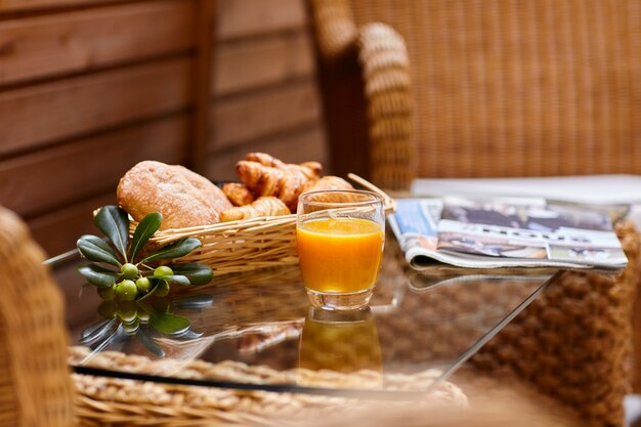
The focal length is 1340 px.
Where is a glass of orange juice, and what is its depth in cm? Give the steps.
Position in the image: (340, 246)
Edge pixels: (339, 309), (341, 190)
Apparent size = sqrt((341 - 339)^2 + (309 - 190)^2) = 119 px
True size ≈ 10.7 cm
Distance = focal length * true size / apparent size = 1340 * 10.7 / 119 = 120.5 cm
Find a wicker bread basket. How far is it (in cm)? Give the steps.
Position in the image: (249, 240)
Edge pixels: (151, 240), (394, 207)
Apparent size = sqrt((394 - 151)^2 + (240 - 207)^2) = 245 px
True size ≈ 23.4 cm
Distance = focal length * true size / apparent size = 1340 * 23.4 / 245 = 128.0 cm
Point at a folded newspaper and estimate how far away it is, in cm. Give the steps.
Position in the image: (504, 233)
Edge pixels: (391, 225), (618, 242)
Apparent size = sqrt((618 - 391)^2 + (242 - 225)^2) = 228 px
True size ≈ 23.7 cm
Distance = focal length * true size / apparent size = 1340 * 23.7 / 228 = 139.3 cm
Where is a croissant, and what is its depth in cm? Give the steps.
Position in the image: (274, 180)
Edge pixels: (236, 170), (303, 186)
Apparent size = sqrt((303 - 236)^2 + (186 - 170)^2) = 69 px
True size ≈ 7.1 cm
Distance = focal length * true size / apparent size = 1340 * 7.1 / 69 = 137.9 cm
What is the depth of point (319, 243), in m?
1.203
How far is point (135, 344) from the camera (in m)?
1.131
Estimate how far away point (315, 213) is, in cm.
122.5
